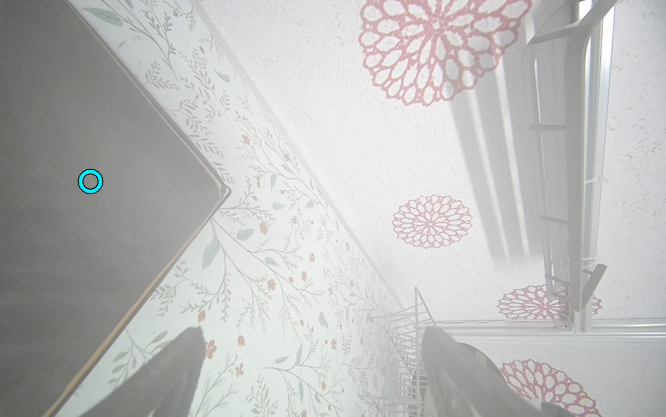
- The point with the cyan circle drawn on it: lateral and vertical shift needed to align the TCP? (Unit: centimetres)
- Left 14.5 cm, up 3.3 cm.
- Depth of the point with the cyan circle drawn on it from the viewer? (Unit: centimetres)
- Around 15.4 cm.
